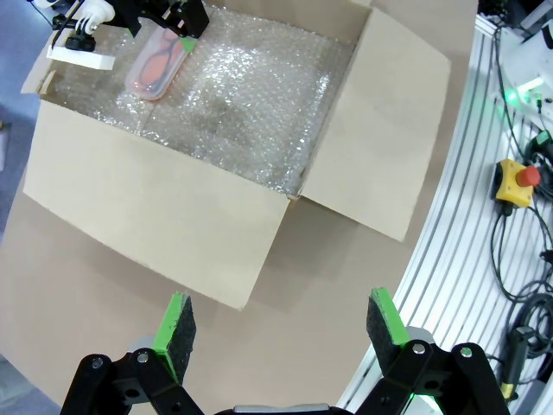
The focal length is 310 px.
Who's farther from the camera here, point (131, 223) or point (222, 91)? Tell me briefly.
Point (222, 91) is the farther one.
What's the z-distance of point (409, 162) from the camera? A rough figure will do. Tell me briefly.
Maybe 305 mm.
Where along the depth axis is point (54, 72), counting from the camera? A rough figure will do. Tell me briefly.
The depth is 301 mm.
So is point (179, 268) further from the camera than 400 mm, would you say? Yes or no?
No
What's the length of the vector from point (424, 388) to point (409, 162)? A rough figure will do. Tell me briefly.
About 257 mm, straight-line.
Length of the straight line joining point (159, 252) and point (179, 268)? A rough figure will do. Tell me briefly.
It's about 27 mm.
By what amount is point (159, 252) deeper than point (424, 388)? A rough figure will do. Tell me briefly.
Point (159, 252) is 221 mm farther back.
